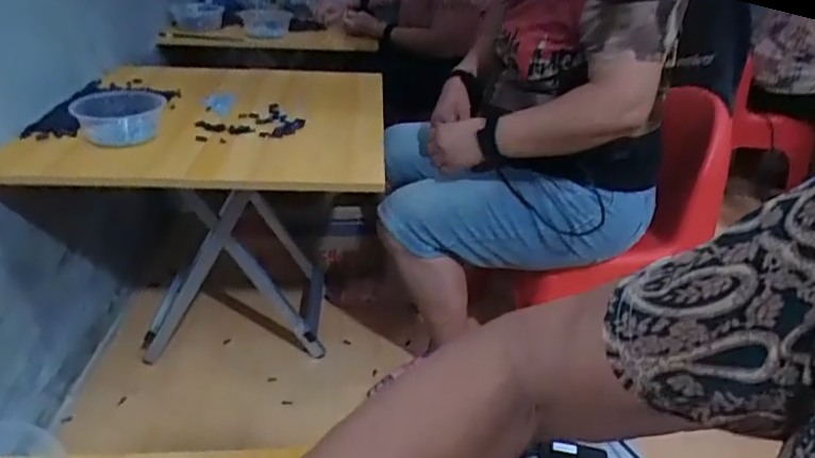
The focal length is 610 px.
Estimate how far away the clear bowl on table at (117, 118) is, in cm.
106.5
